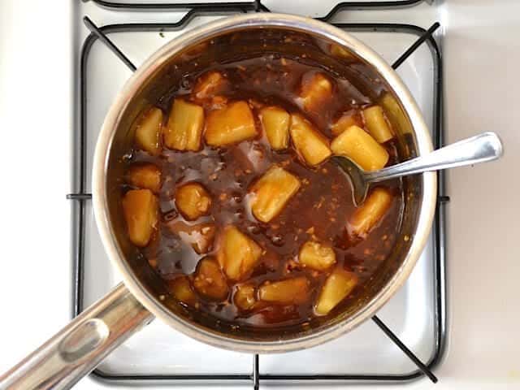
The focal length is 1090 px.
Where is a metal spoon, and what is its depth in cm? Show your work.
Location: (426, 162)
Edge pixels: (351, 179), (500, 144)
Size in the image = sqrt((500 - 351)^2 + (179 - 144)^2) = 153 px
Physical size ≈ 8.3 cm
Distance = focal length * physical size / size in the image = 1090 * 8.3 / 153 = 59.1 cm
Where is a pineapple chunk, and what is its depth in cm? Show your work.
Location: (140, 215)
Edge pixels: (139, 189), (141, 246)
Size in the image = sqrt((141 - 139)^2 + (246 - 189)^2) = 57 px
Physical size ≈ 3.4 cm
Distance = focal length * physical size / size in the image = 1090 * 3.4 / 57 = 65.0 cm
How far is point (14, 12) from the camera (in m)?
0.692
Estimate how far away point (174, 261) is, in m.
0.653
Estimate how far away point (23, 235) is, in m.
0.689
